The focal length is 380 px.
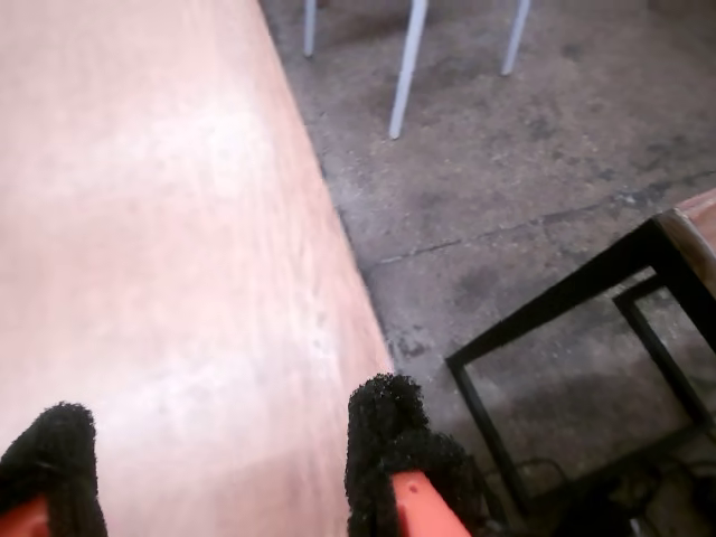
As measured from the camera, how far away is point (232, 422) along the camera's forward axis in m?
0.129

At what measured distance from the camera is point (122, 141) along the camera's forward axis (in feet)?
0.573

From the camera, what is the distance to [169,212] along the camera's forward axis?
16.0cm

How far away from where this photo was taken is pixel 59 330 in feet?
0.472

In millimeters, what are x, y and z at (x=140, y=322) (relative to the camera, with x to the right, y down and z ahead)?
(-70, 21, 144)

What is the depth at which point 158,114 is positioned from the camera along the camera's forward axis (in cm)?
17.8

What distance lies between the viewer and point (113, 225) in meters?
0.160

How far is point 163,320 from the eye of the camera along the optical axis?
143 mm

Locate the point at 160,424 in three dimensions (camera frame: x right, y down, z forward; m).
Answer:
(-0.056, 0.054, 0.130)

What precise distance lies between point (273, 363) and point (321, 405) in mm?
22

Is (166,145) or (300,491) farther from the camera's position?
(166,145)

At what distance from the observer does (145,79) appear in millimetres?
186

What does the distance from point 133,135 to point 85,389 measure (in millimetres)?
111

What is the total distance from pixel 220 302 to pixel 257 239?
0.093ft

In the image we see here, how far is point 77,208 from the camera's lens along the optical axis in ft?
0.537

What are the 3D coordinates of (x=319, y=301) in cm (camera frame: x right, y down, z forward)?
(-0.2, 1.3, 14.0)

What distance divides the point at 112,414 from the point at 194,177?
0.319 feet

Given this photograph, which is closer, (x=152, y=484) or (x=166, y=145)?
(x=152, y=484)

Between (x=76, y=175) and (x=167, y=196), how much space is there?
45mm

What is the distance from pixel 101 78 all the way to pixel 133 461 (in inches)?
6.96
